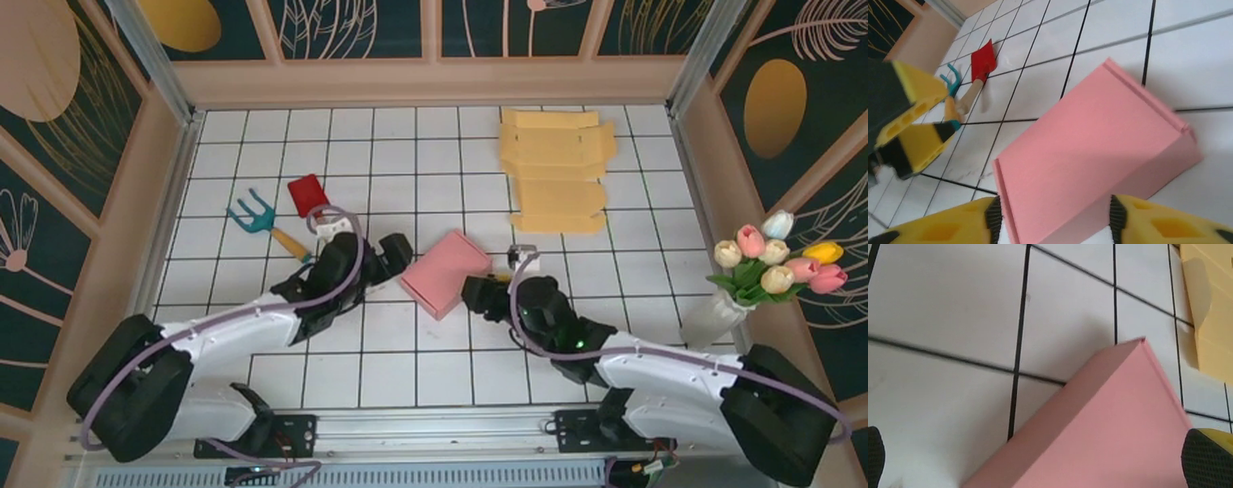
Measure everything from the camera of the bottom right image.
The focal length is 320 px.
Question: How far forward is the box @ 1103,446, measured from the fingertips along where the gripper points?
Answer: about 6 cm

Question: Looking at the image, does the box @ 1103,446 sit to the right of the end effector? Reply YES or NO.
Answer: YES

